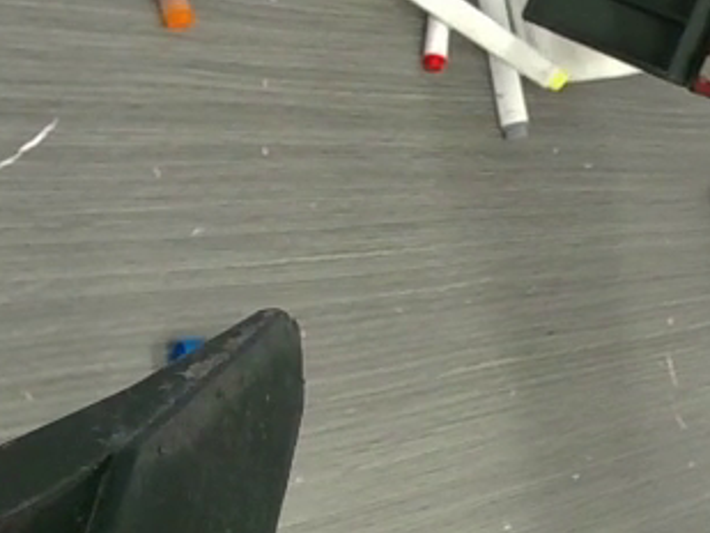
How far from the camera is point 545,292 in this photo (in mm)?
450

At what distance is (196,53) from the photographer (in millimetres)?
381

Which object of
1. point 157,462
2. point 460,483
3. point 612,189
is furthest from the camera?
point 612,189

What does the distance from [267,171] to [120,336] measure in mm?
82

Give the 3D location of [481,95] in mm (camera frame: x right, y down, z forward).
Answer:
(58, -78, 449)

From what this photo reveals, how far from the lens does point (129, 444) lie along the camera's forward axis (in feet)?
0.324

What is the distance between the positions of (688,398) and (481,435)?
135 millimetres

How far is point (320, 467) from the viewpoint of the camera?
37.8cm

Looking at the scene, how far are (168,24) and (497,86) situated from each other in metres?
0.151

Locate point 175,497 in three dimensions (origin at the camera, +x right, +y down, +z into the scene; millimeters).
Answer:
(-17, 23, 107)

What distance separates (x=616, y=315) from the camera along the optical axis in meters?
0.472

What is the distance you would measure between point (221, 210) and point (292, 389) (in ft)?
0.761

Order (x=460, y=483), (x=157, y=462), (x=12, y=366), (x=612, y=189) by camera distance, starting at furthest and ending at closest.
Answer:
(x=612, y=189), (x=460, y=483), (x=12, y=366), (x=157, y=462)

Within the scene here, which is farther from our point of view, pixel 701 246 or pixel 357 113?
pixel 701 246

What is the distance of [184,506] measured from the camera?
0.356 feet

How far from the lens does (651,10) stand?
0.368 m

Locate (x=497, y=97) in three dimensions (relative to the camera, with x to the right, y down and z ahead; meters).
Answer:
(0.066, -0.078, 0.450)

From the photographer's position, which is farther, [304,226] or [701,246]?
[701,246]

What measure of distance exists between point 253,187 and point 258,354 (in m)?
0.255

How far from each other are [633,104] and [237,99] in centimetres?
22.2

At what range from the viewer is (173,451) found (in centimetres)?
10.5

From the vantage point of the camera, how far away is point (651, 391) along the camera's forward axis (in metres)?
0.475

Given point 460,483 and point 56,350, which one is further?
point 460,483
